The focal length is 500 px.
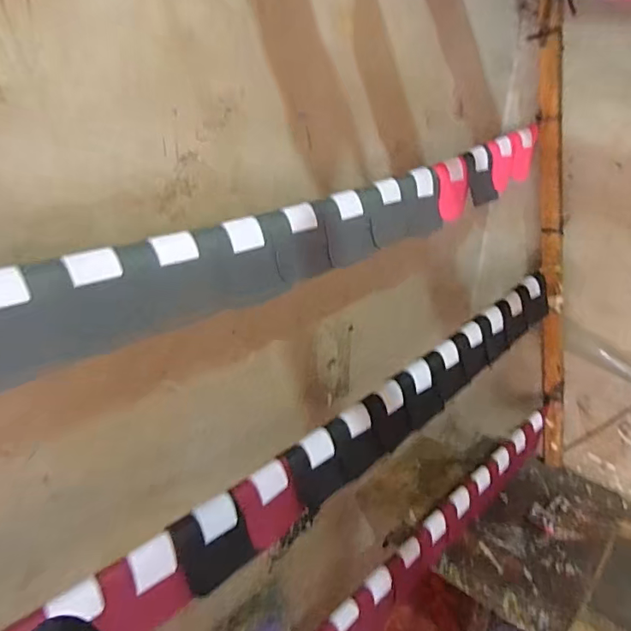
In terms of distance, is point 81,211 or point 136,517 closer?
point 81,211

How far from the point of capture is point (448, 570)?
111.7 centimetres

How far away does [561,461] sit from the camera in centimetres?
145.2

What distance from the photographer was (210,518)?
67.5 cm

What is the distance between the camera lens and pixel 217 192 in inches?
31.50

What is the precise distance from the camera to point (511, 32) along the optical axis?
4.208ft

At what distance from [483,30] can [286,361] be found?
1036mm

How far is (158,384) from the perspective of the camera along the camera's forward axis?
0.822 metres

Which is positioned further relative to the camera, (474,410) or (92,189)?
(474,410)

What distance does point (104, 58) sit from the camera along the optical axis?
2.056 feet

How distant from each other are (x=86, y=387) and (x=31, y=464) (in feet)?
0.404

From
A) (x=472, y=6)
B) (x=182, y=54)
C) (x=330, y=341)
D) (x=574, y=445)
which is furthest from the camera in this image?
(x=574, y=445)

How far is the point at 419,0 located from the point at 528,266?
78.2 cm

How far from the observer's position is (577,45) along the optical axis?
1.163 m

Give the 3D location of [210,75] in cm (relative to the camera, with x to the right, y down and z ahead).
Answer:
(-14.2, -33.6, 72.5)

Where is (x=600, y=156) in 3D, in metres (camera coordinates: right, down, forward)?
(0.745, -0.412, 1.229)

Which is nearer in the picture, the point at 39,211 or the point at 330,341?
the point at 39,211

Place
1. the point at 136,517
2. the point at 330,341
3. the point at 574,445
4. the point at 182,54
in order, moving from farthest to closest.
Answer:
the point at 574,445
the point at 330,341
the point at 136,517
the point at 182,54

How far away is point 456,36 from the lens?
44.11 inches

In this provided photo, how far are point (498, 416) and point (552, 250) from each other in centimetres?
69.5

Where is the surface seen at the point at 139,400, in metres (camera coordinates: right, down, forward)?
(-0.269, 0.135, 0.808)

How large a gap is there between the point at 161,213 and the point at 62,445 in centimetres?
35.7

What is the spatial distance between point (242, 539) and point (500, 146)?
3.099ft
